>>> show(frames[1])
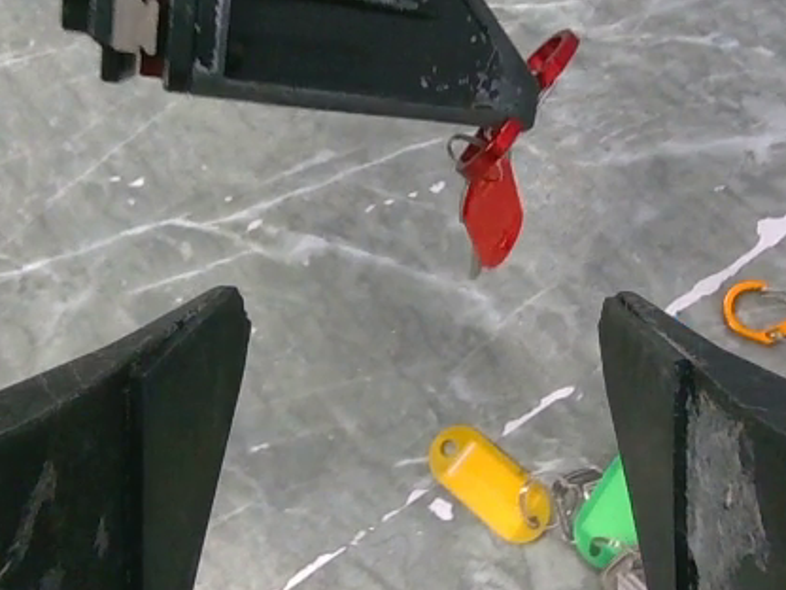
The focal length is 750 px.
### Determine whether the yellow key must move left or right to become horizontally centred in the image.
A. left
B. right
A.

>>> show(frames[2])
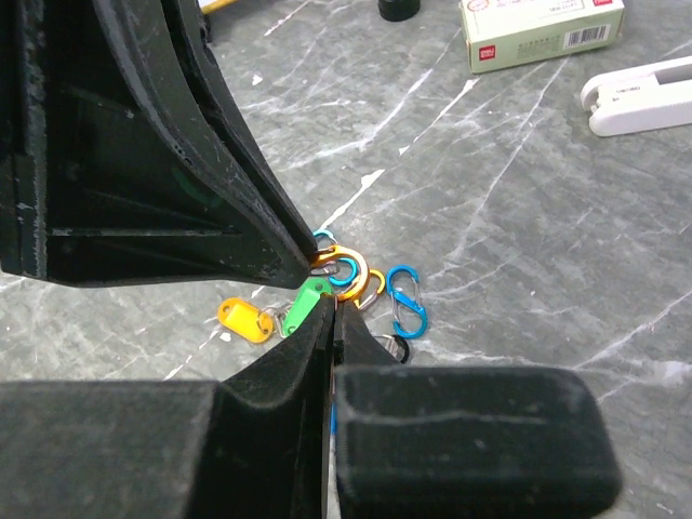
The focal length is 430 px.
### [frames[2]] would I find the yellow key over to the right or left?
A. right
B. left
B.

